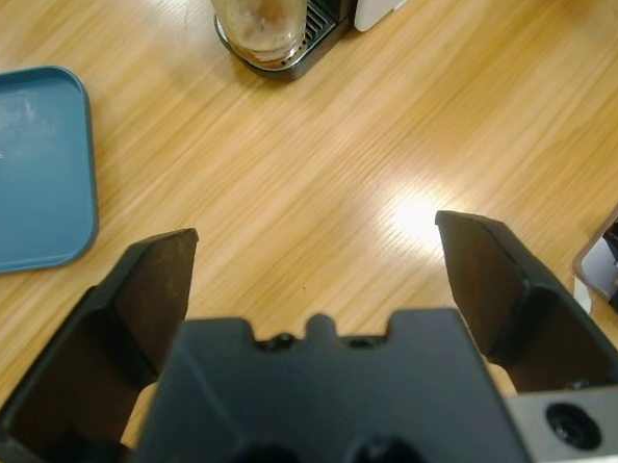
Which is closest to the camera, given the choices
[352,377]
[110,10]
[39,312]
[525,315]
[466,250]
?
[352,377]

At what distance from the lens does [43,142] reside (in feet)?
0.872

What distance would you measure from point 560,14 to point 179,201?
15.36 inches

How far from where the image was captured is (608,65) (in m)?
0.286

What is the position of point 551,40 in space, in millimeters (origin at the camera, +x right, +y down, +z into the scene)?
(224, -177, 287)

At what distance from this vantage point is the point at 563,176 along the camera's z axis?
10.62 inches

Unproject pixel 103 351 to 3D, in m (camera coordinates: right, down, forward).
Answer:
(-0.050, 0.029, 0.074)

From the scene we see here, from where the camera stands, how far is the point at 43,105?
0.270m

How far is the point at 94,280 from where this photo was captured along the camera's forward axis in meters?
0.250

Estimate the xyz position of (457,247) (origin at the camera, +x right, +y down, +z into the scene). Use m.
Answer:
(0.052, 0.006, 0.108)

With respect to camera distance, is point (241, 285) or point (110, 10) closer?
point (241, 285)

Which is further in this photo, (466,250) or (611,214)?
(611,214)

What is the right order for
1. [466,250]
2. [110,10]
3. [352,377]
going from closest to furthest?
[352,377], [466,250], [110,10]

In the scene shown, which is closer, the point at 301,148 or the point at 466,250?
the point at 466,250

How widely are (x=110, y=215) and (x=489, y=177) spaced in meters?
0.322

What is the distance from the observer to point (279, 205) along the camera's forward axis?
10.32 inches

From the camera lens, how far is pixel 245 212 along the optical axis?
261mm

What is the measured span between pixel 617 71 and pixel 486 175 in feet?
0.565

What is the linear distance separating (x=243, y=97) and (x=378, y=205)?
14.8 cm

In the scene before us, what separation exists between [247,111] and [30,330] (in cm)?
25.2

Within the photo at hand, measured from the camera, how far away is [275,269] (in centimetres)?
25.5

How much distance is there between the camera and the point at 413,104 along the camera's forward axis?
276 millimetres

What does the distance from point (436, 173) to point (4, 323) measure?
0.380 meters
